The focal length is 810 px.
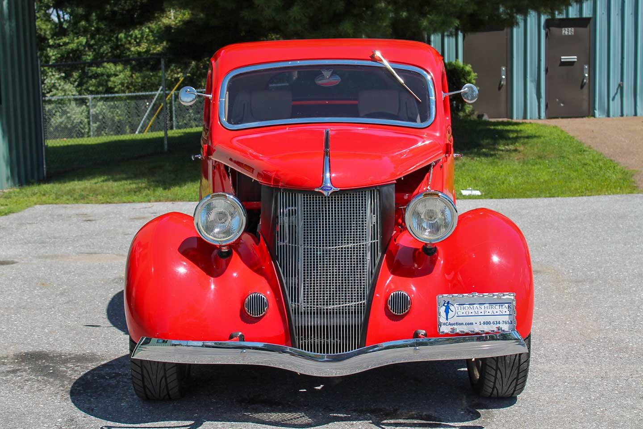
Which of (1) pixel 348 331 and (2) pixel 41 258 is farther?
(2) pixel 41 258

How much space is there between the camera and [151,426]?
4.16 m

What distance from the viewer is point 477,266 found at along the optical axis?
4.28 meters

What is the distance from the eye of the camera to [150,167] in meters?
14.9

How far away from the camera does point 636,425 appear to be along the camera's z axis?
4.09 metres

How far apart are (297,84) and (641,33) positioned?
16064mm

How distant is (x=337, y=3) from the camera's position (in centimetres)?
1218

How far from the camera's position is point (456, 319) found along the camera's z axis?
4125 millimetres

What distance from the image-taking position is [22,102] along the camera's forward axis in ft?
46.4

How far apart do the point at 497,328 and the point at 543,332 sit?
1.88 m

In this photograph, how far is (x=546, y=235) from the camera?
9195mm

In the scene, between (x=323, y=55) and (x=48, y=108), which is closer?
(x=323, y=55)

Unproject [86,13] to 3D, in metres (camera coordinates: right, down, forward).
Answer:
(-4.85, -4.15, 16.72)

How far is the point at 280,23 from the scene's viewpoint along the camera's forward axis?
12312mm

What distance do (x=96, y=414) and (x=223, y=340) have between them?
33.6 inches

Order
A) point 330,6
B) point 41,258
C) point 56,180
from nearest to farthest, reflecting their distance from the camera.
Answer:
point 41,258, point 330,6, point 56,180

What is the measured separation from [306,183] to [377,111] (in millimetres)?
1382

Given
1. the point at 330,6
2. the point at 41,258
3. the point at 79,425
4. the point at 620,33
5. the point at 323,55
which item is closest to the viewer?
the point at 79,425

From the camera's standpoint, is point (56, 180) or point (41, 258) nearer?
point (41, 258)

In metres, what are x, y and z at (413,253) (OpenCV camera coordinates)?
(0.50, 0.21, 4.40)

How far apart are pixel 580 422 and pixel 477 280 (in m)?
0.89

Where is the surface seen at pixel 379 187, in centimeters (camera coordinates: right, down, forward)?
(30, -14, 426)

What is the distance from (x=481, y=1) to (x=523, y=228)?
17.0 feet
